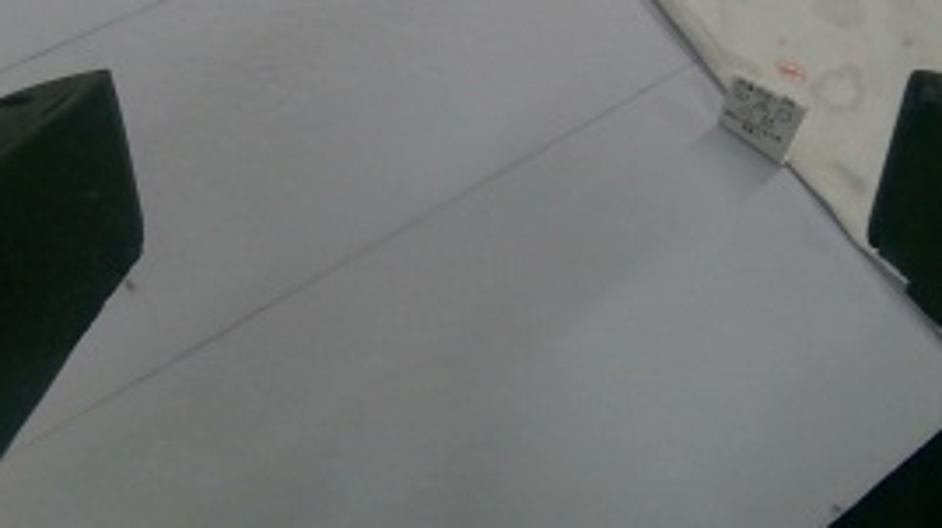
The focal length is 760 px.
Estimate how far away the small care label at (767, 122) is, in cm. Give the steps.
Physical size ~ 1.8 cm
Edge pixels: (727, 104), (794, 135)
Size in pixels = sqrt((794 - 727)**2 + (135 - 104)**2) = 74 px
Distance = focal length * physical size / size in pixels = 760 * 1.8 / 74 = 18.5 cm
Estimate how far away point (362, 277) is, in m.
0.180
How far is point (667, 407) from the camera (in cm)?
17.1
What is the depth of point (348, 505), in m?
0.158
